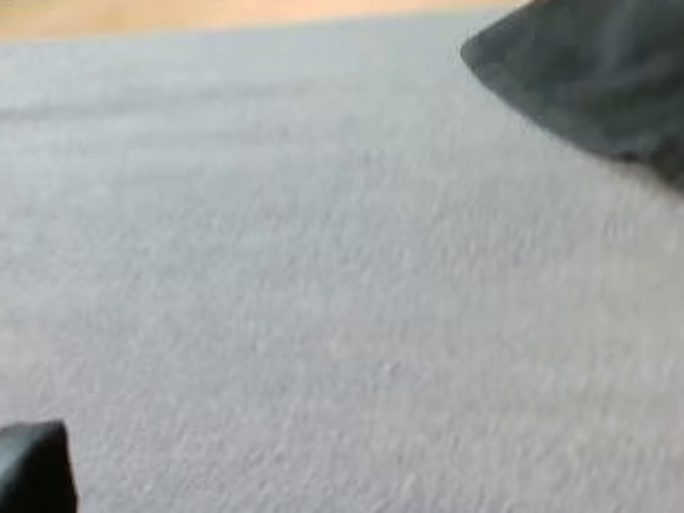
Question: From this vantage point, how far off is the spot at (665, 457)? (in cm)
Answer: 48.9

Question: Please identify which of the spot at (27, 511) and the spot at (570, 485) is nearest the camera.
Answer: spot at (27, 511)

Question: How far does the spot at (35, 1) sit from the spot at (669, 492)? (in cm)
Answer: 64.7

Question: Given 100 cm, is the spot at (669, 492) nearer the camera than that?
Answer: yes

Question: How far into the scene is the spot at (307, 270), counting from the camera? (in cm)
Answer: 63.4

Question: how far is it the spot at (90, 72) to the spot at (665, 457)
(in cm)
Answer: 49.3

